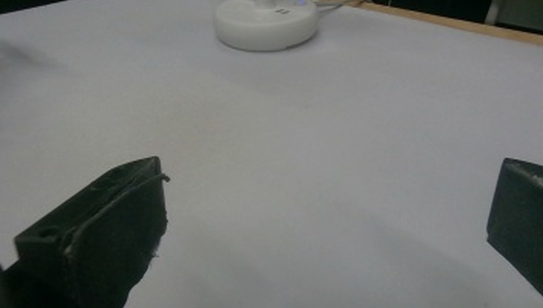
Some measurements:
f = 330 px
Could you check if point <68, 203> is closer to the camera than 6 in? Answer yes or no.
Yes.
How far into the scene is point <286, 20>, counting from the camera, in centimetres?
33.3 cm.
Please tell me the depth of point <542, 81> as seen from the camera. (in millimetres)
280 mm.
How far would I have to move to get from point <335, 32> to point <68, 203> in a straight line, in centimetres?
36.7 cm.
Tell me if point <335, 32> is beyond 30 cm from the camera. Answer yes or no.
Yes.
